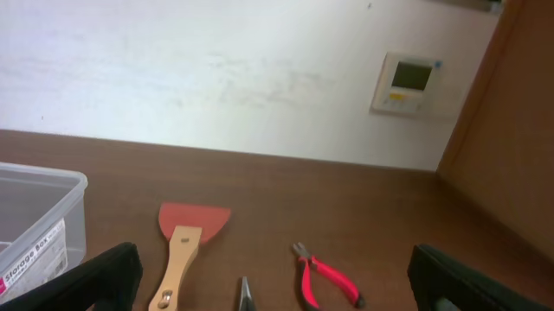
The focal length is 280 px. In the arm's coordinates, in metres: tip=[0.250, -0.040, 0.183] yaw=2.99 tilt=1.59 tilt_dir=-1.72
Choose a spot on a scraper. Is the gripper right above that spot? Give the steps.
Scraper: pixel (183, 246)
Where the gripper would land: below the picture
Offset right in the picture ≈ -0.083 m
Offset up in the picture ≈ 0.190 m
Picture right, in the arm's axes = (cos(yaw), sin(yaw)) = (cos(2.99), sin(2.99)) = (-0.989, 0.151)
Picture up, in the arm's axes = (-sin(yaw), cos(yaw)) = (-0.151, -0.989)
Move = offset right × picture right + offset up × picture up = -0.083 × (-0.989, 0.151) + 0.190 × (-0.151, -0.989) = (0.053, -0.200) m
Goal = tip + move = (0.250, -0.040) + (0.053, -0.200) = (0.303, -0.240) m
Distance to move = √(0.053² + (-0.200)²) = 0.207 m
Lined up (within 0.02 m)? 0.207 ≥ 0.02, so no
